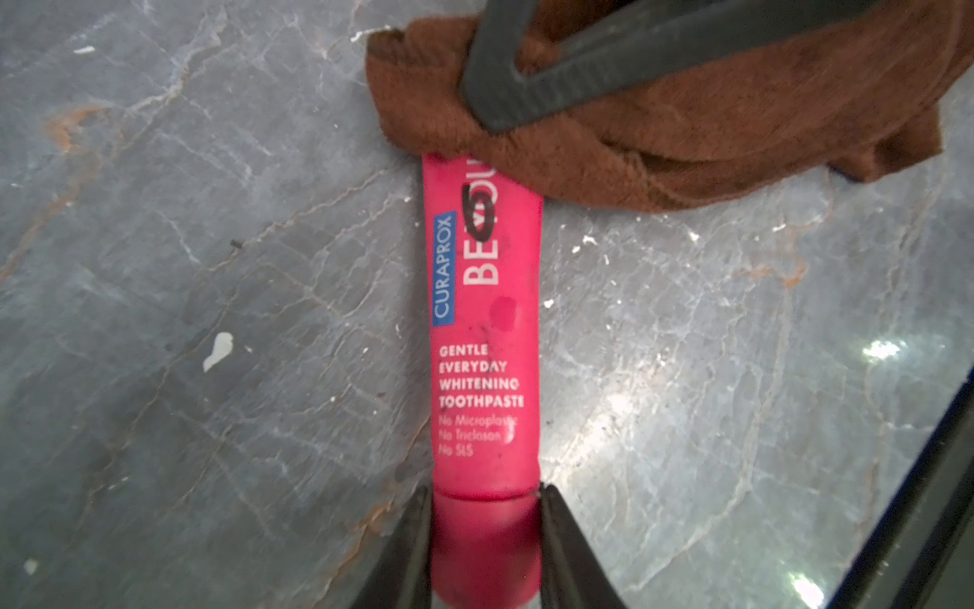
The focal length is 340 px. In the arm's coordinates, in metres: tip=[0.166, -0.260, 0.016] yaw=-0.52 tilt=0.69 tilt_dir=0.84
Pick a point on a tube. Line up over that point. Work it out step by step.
Tube: at (482, 326)
Where the gripper would land: (484, 500)
Offset right in the picture ≈ -0.003 m
Offset up in the picture ≈ 0.043 m
Picture right, in the arm's axes = (cos(yaw), sin(yaw)) = (cos(-0.52), sin(-0.52)) = (0.868, -0.497)
Picture up, in the arm's axes = (-sin(yaw), cos(yaw)) = (0.497, 0.868)
Move = offset right × picture right + offset up × picture up = -0.003 × (0.868, -0.497) + 0.043 × (0.497, 0.868) = (0.019, 0.039) m
New position = tip + move = (0.166, -0.260) + (0.019, 0.039) = (0.185, -0.221) m
Length of the move = √(0.019² + 0.039²) = 0.043 m
Lined up to begin with (within 0.02 m)? 0.043 ≥ 0.02, so no
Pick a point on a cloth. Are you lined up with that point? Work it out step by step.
Cloth: at (685, 136)
Where the gripper would land: (484, 500)
Offset right in the picture ≈ 0.053 m
Offset up in the picture ≈ 0.093 m
Picture right, in the arm's axes = (cos(yaw), sin(yaw)) = (cos(-0.52), sin(-0.52)) = (0.868, -0.497)
Picture up, in the arm's axes = (-sin(yaw), cos(yaw)) = (0.497, 0.868)
Move = offset right × picture right + offset up × picture up = 0.053 × (0.868, -0.497) + 0.093 × (0.497, 0.868) = (0.092, 0.054) m
New position = tip + move = (0.166, -0.260) + (0.092, 0.054) = (0.258, -0.206) m
Length of the move = √(0.092² + 0.054²) = 0.107 m
Lined up (within 0.02 m)? 0.107 ≥ 0.02, so no
